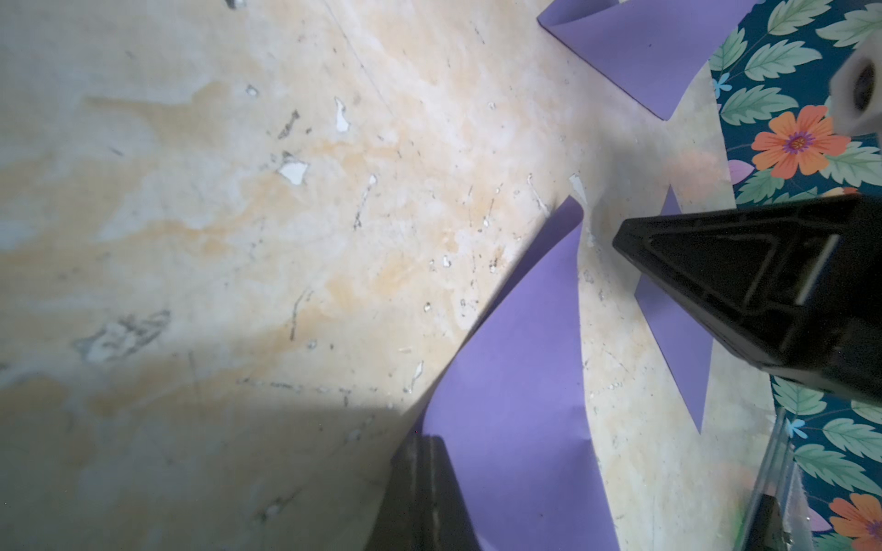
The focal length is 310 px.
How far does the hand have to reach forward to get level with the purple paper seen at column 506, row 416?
1.9 cm forward.
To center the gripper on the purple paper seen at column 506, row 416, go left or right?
The purple paper seen at column 506, row 416? right.
